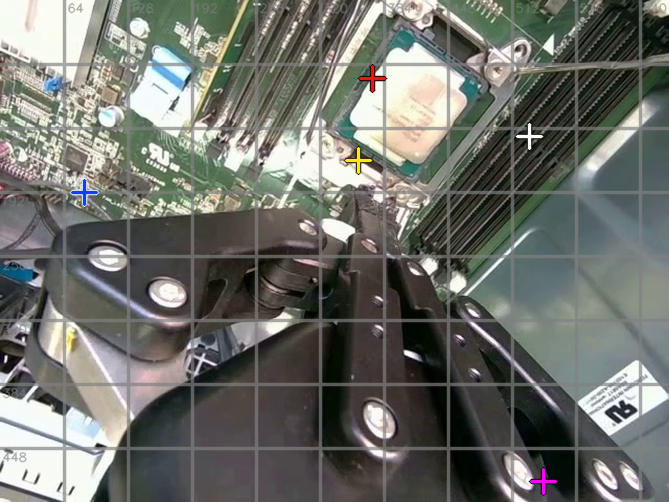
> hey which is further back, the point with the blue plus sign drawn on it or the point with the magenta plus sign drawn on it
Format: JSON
{"result": "point with the blue plus sign drawn on it"}
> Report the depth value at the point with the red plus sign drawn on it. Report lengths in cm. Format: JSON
{"result_cm": 18.3}
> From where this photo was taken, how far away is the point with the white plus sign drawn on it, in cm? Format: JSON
{"result_cm": 20.0}
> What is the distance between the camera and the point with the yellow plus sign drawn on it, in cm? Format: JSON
{"result_cm": 20.5}
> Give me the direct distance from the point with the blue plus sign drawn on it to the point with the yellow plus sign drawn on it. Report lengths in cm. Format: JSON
{"result_cm": 15.1}
